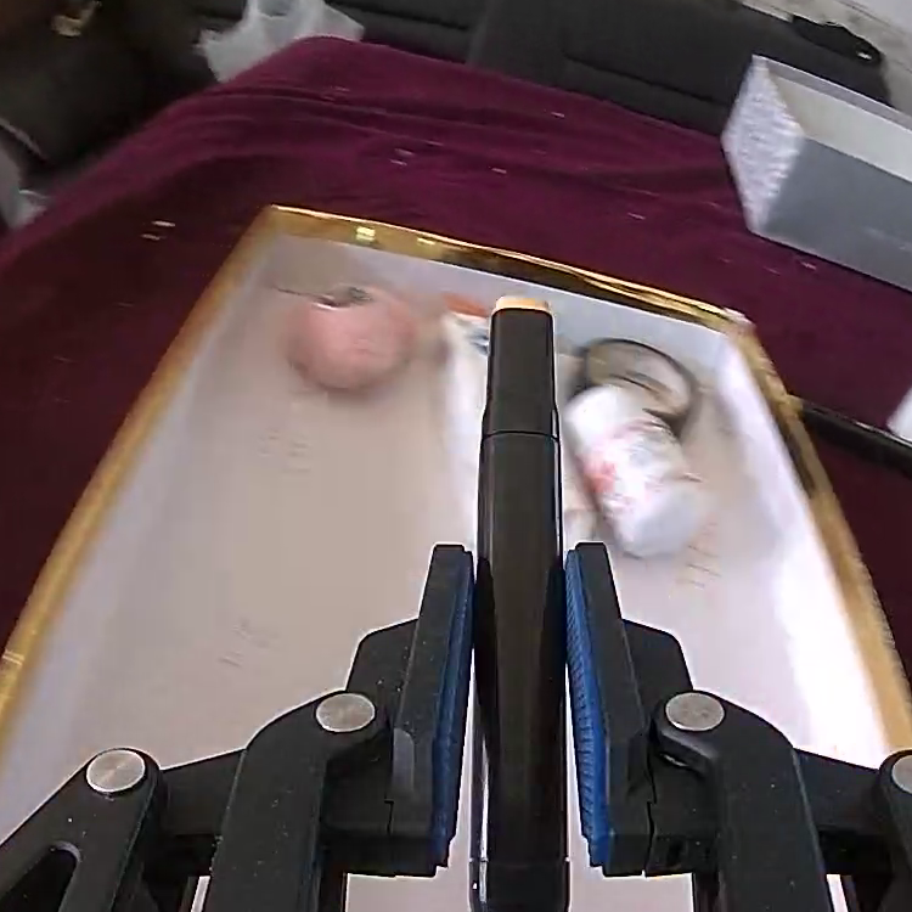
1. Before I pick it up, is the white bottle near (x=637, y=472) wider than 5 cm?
no
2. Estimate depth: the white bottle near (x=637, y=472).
25.4 cm
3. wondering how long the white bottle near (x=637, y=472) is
7.0 cm
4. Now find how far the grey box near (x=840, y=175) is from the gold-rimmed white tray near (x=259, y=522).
48.6 cm
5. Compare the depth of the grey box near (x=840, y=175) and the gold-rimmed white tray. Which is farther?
the grey box
